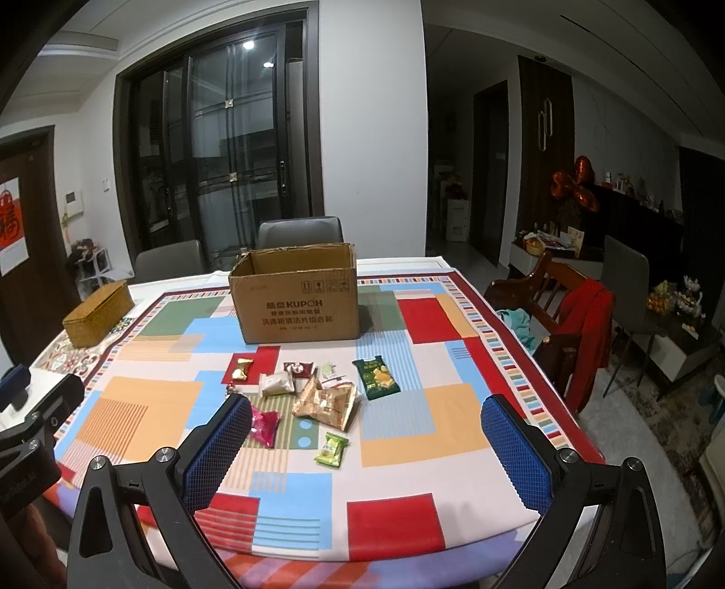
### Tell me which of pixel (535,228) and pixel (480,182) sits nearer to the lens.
pixel (535,228)

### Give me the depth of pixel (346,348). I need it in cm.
52 centimeters

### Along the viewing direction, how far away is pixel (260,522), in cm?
23 centimeters

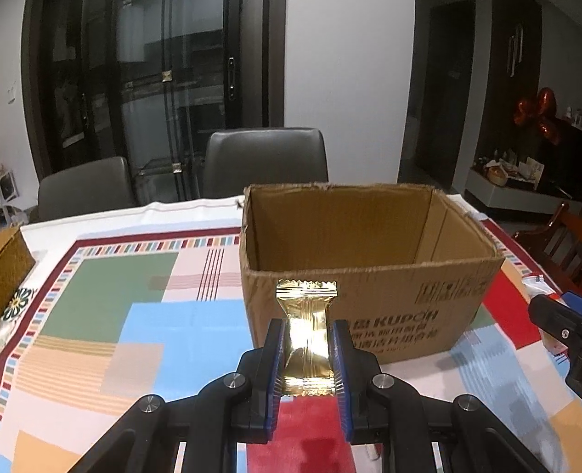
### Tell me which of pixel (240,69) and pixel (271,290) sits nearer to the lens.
pixel (271,290)

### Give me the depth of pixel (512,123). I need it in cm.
181 centimeters

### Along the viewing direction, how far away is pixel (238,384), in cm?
7 centimeters

